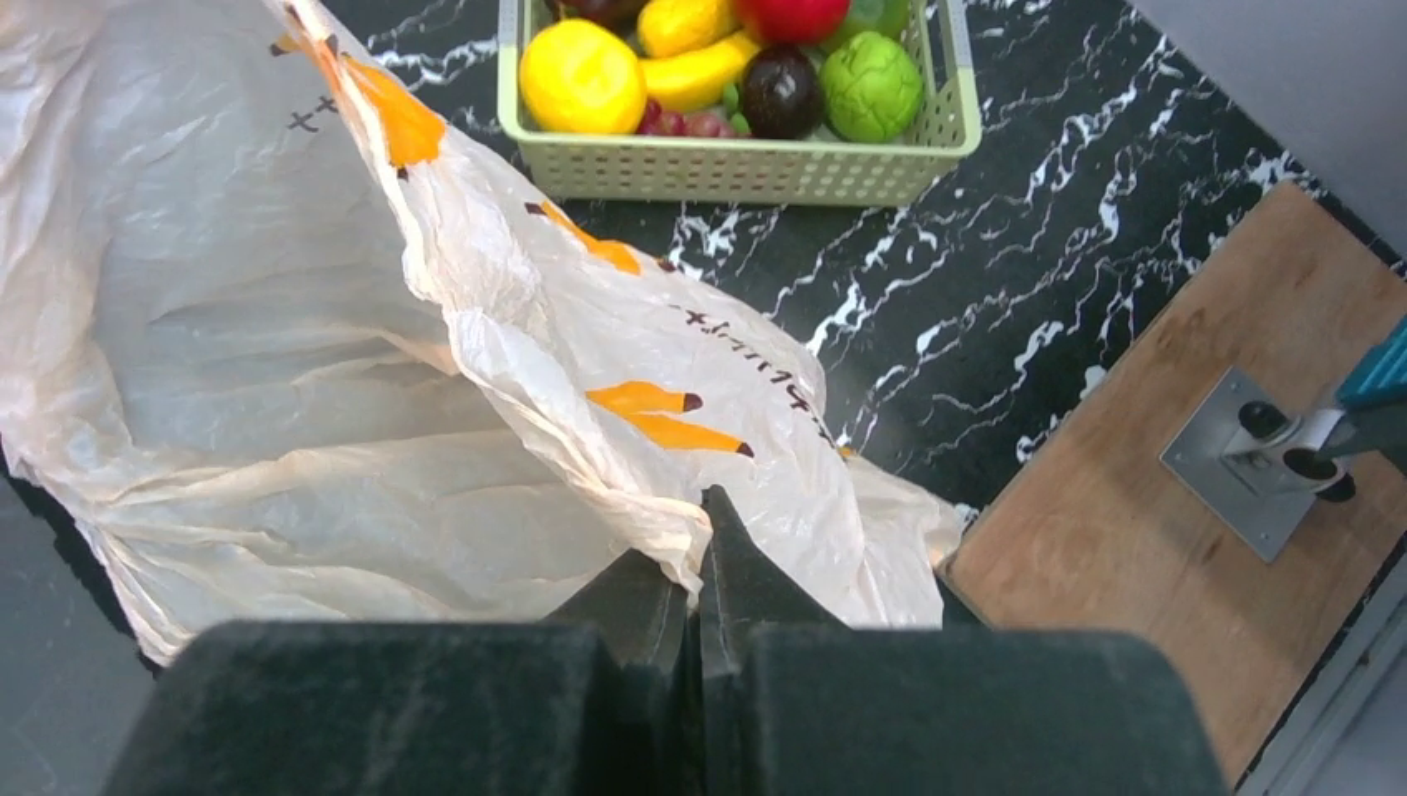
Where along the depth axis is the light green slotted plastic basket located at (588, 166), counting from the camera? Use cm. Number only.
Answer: 44.8
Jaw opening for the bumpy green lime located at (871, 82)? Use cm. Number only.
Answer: 6.6
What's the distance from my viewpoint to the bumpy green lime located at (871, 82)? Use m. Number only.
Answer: 0.469
